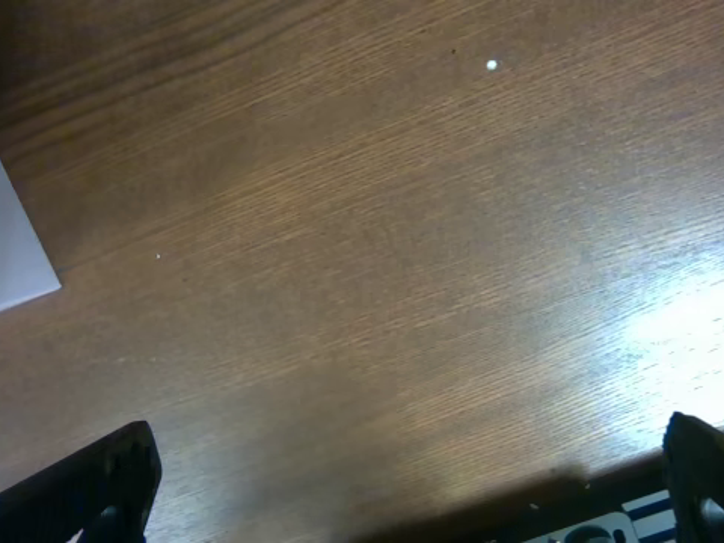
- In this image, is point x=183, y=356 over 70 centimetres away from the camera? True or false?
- false
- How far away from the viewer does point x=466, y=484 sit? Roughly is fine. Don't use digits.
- thirty-one centimetres
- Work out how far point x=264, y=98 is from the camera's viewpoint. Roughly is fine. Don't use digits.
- twenty-eight centimetres
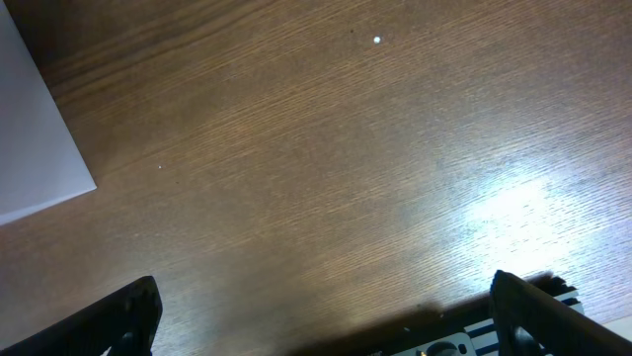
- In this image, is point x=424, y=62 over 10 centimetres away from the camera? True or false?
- true
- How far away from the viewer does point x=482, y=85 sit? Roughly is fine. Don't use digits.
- twenty-seven centimetres
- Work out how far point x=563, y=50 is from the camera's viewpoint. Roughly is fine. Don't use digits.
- twenty-six centimetres
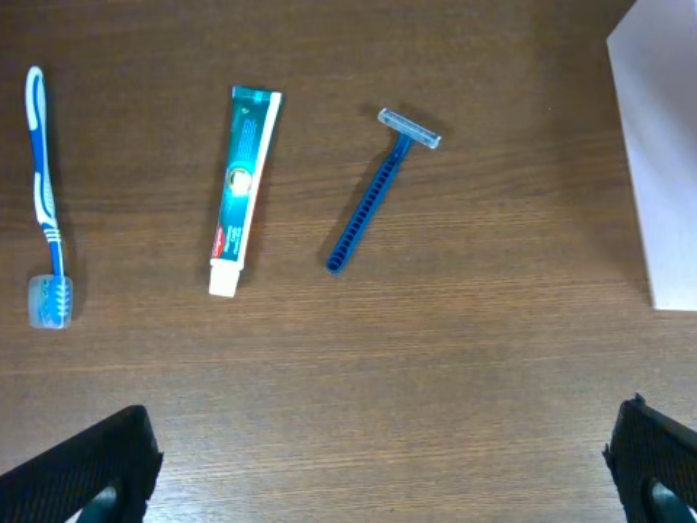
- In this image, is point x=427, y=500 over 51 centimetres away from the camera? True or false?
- false
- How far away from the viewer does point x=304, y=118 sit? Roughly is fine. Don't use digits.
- thirty-four centimetres
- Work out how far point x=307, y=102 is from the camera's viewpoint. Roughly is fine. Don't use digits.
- thirty-four centimetres
